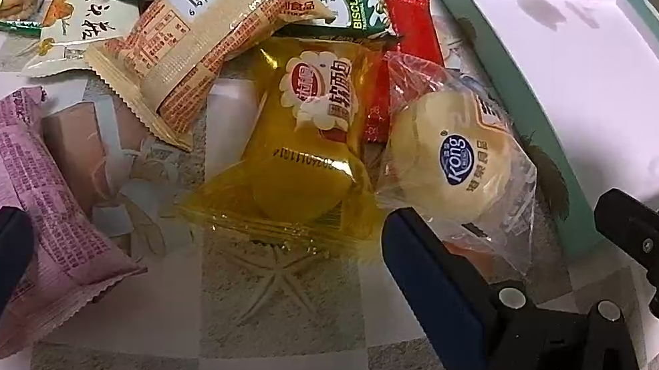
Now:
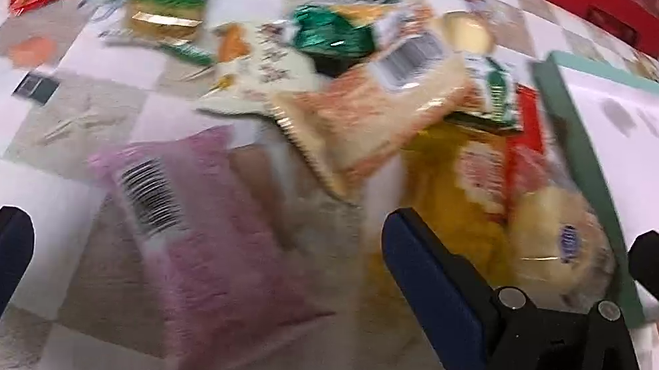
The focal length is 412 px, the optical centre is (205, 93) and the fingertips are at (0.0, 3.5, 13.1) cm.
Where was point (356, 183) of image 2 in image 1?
[180, 124]
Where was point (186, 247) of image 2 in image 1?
out of view
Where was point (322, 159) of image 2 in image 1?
[139, 104]
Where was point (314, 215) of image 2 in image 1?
[145, 166]
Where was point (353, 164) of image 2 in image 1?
[164, 102]
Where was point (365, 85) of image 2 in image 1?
[162, 14]
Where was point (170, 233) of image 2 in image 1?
out of view
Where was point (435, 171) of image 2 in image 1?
[268, 95]
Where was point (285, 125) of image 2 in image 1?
[101, 76]
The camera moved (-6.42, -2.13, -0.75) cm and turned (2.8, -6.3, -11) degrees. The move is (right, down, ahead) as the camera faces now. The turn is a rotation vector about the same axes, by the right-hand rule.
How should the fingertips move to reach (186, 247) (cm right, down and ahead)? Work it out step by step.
Match in image 1: out of view, so can't triangulate
Depth by eye: about 13.3 cm
Right of the camera: about -0.7 cm
Down from the camera: about 5.2 cm
Offset = (right, down, depth) - fingertips = (-0.7, 5.2, 13.3) - (0.0, 3.5, 13.1) = (-0.7, 1.7, 0.2) cm
If I closed now, would that point be between the fingertips? maybe
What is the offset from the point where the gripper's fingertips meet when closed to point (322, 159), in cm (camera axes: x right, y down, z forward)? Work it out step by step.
Match in image 1: (139, 104)
Lens distortion: small
Without the rotation = (139, 104) rotated by (-2.8, 6.3, 11) degrees = (182, 115)
Parallax in x = 182 - 322 = -140 px
Pixels from centre = 182 - 205 = -23 px
Depth = (focal length * move right - pixels from centre * move ahead) / parallax = (412 * (-6.42) - (-23) * (-0.75)) / (-140) = (-2645.04 - 17.25) / (-140) = -2662.29 / (-140) = 19.0 cm
Right of the camera: about 5.6 cm
Down from the camera: about 3.2 cm
Offset = (right, down, depth) - fingertips = (5.6, 3.2, 19.0) - (0.0, 3.5, 13.1) = (5.6, -0.3, 5.9) cm
If I closed now, would that point be between the fingertips? no
